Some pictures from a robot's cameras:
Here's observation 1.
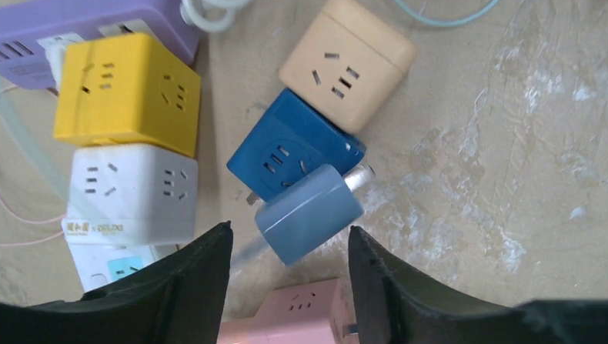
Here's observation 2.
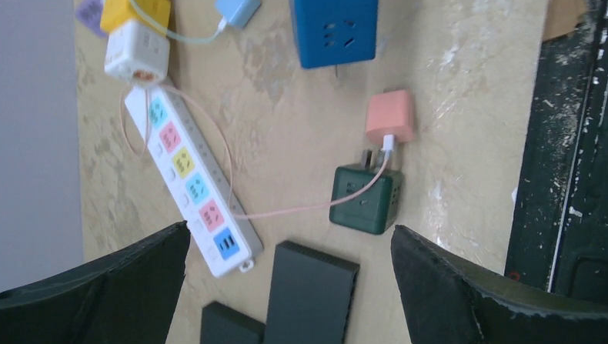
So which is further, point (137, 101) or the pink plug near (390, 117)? Point (137, 101)
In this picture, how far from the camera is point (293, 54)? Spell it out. Thirty-nine centimetres
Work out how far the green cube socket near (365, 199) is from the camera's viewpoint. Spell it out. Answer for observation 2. Thirty-one centimetres
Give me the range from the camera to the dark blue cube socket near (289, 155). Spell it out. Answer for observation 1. Nineteen centimetres
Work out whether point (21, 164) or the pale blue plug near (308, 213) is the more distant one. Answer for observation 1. Point (21, 164)
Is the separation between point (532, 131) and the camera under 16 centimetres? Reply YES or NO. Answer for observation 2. NO
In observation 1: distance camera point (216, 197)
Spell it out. Twenty-seven centimetres
